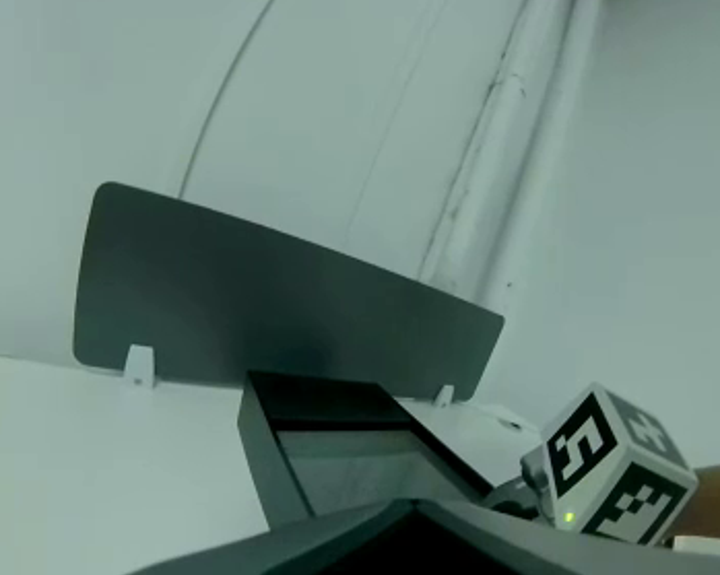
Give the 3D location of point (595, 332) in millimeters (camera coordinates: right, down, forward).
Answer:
(635, 103, 695)

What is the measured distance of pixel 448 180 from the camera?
716 mm

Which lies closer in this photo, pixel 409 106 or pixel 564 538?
pixel 564 538

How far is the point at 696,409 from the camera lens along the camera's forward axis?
433mm

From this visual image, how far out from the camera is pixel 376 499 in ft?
0.75

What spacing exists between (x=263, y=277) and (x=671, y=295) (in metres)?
0.92

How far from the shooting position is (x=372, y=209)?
0.65 metres

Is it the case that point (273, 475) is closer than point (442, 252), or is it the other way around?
point (273, 475)

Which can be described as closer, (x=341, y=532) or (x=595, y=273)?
(x=341, y=532)

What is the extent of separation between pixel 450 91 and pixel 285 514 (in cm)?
82.7

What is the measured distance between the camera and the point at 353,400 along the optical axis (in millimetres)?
388

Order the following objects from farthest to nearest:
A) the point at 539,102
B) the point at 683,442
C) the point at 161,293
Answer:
the point at 539,102
the point at 683,442
the point at 161,293

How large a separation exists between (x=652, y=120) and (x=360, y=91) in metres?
0.90

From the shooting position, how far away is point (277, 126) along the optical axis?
1.743ft

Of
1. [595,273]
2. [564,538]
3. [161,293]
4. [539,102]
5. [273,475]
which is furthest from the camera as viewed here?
[539,102]

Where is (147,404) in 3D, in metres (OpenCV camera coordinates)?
(-0.279, 0.138, 0.353)

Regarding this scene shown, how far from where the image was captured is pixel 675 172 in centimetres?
60.8

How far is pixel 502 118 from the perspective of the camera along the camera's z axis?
0.64 m

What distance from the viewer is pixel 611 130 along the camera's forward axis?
78.9cm

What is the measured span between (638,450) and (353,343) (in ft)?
1.52

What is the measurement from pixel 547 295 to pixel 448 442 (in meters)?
0.59

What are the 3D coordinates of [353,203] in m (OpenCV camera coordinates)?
(-0.014, -0.168, 0.625)

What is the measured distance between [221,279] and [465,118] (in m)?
0.65
